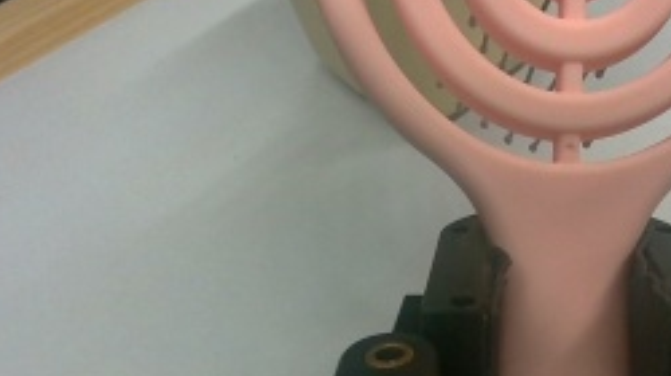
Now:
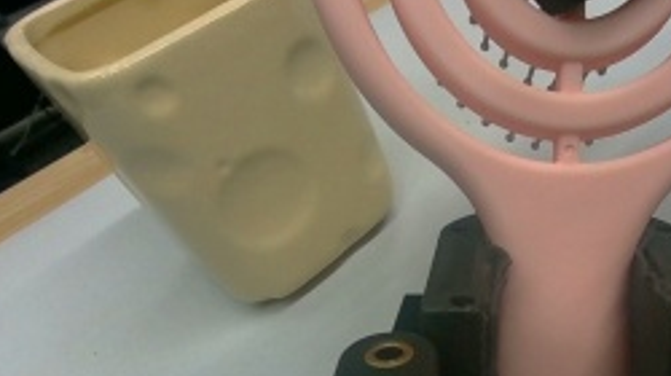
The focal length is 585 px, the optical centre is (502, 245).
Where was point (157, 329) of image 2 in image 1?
[299, 140]
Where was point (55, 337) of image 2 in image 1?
[185, 138]
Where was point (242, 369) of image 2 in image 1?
[403, 188]
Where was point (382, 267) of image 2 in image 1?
hidden
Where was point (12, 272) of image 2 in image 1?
[114, 65]
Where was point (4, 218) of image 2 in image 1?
[72, 4]
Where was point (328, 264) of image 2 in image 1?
hidden
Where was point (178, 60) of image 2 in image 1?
out of view
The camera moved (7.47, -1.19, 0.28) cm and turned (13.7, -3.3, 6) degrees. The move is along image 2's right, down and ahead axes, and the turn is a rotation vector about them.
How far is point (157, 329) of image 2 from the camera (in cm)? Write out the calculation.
Match in image 1: (299, 140)
Lens distortion: small
Corrected for the turn = (299, 140) rotated by (-13.7, 3.3, -6) degrees = (336, 301)
Parallax in x = 336 - 157 = 179 px
Pixels from centre = 336 - 502 = -166 px
Depth = (focal length * move right - pixels from centre * move ahead) / parallax = (585 * 7.47 - (-166) * 0.28) / 179 = (4369.95 - (-46.48)) / 179 = 4416.43 / 179 = 24.7 cm
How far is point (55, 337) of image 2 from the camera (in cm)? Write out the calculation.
Match in image 1: (185, 138)
Lens distortion: small
Corrected for the turn = (185, 138) rotated by (-13.7, 3.3, -6) degrees = (228, 311)
Parallax in x = 228 - 55 = 173 px
Pixels from centre = 228 - 502 = -274 px
Depth = (focal length * move right - pixels from centre * move ahead) / parallax = (585 * 7.47 - (-274) * 0.28) / 173 = (4369.95 - (-76.72)) / 173 = 4446.67 / 173 = 25.7 cm
